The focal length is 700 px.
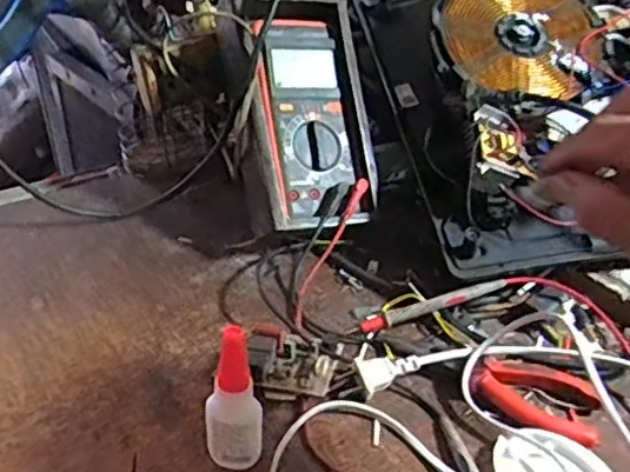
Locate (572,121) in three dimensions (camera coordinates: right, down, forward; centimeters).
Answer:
(20.5, -9.0, 58.0)

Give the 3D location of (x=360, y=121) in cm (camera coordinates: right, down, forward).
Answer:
(3.9, -9.9, 62.4)

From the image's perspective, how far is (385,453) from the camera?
438mm

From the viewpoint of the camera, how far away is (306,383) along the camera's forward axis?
46.8 cm

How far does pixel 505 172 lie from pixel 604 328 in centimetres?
13.9

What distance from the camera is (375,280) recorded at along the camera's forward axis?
58.0cm

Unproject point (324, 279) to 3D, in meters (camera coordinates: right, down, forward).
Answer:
(0.006, 0.037, 0.584)

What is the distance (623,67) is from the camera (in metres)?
0.677

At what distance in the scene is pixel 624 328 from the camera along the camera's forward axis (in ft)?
1.769

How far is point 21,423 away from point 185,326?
5.32 inches

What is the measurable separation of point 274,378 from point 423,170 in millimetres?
224

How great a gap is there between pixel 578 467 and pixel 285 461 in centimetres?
17.6

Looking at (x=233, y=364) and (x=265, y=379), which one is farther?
(x=265, y=379)

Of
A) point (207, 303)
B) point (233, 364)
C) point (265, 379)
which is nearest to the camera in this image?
point (233, 364)

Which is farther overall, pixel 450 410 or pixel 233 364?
pixel 450 410

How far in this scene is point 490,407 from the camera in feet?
1.524

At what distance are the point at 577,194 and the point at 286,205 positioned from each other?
287mm

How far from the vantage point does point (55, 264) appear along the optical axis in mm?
578

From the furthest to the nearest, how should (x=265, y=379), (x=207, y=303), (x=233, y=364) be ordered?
1. (x=207, y=303)
2. (x=265, y=379)
3. (x=233, y=364)

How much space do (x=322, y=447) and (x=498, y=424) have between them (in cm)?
11.5

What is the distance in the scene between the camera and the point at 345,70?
634 millimetres

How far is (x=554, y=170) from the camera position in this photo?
0.348 meters
